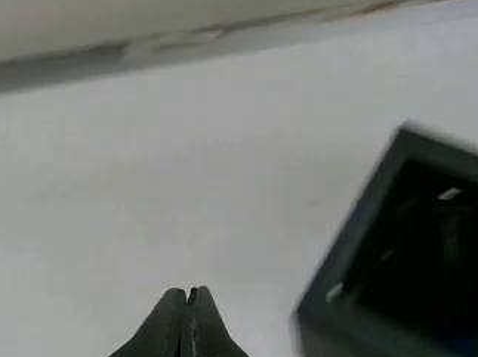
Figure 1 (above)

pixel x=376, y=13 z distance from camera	497 millimetres
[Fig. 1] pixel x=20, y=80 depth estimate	514 millimetres
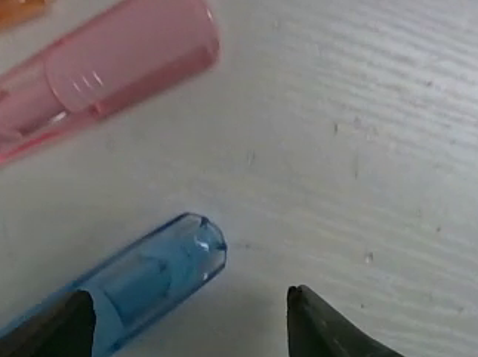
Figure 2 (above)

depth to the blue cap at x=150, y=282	164 millimetres
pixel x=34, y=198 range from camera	176 millimetres
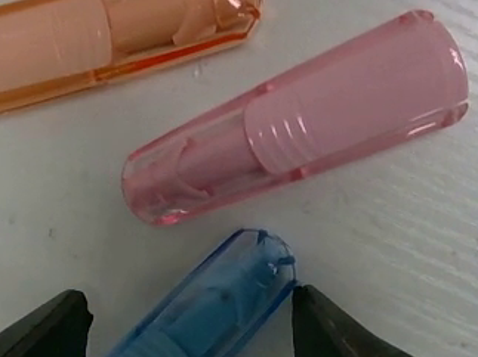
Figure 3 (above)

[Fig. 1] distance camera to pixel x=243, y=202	415 millimetres
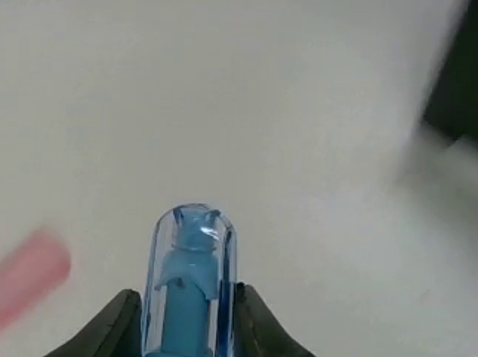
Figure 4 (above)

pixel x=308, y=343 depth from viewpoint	267 millimetres
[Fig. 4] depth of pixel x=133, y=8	319 millimetres
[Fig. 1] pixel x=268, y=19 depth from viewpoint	518 millimetres
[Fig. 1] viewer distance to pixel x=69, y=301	394 millimetres
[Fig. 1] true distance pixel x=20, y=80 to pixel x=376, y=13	310 millimetres
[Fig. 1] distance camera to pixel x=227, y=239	401 millimetres
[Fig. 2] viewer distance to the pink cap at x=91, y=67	164 millimetres
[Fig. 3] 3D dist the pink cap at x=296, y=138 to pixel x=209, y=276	42 millimetres
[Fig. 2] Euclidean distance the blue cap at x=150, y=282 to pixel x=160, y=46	66 millimetres
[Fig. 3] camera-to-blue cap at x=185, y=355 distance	145 millimetres
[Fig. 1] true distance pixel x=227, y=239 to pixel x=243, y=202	30 millimetres
